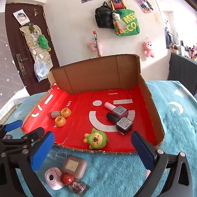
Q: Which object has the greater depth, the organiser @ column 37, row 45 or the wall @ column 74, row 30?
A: the wall
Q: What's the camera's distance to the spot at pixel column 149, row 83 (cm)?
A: 37.6 cm
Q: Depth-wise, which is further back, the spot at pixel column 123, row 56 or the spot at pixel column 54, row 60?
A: the spot at pixel column 54, row 60
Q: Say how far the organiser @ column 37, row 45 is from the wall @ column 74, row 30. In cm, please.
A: 56.1 cm
